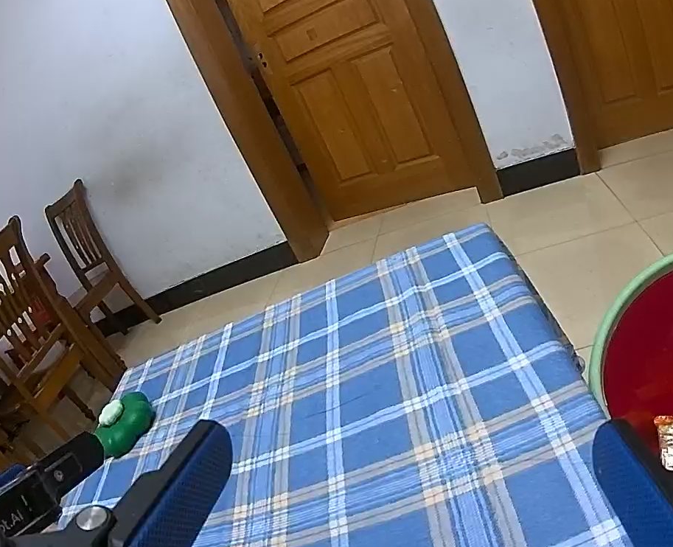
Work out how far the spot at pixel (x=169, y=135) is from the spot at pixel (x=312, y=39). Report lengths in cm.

78.0 cm

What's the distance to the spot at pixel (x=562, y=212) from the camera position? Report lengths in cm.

150.1 cm

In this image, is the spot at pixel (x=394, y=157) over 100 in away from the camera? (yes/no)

No

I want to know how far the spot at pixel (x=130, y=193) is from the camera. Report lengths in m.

2.148 m

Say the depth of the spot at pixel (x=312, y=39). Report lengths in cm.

187.6 cm

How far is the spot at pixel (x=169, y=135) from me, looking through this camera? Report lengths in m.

1.946 m

